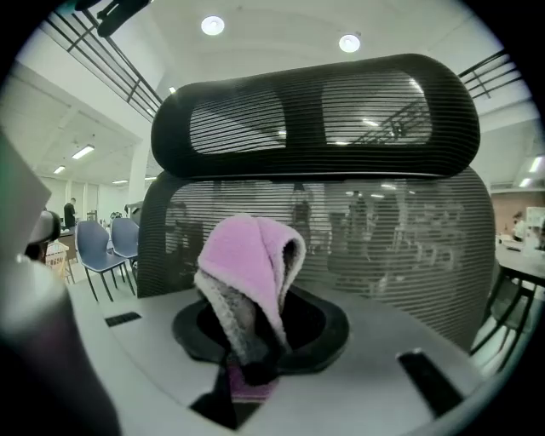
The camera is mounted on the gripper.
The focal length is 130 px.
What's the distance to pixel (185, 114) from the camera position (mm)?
Roughly 110 millimeters
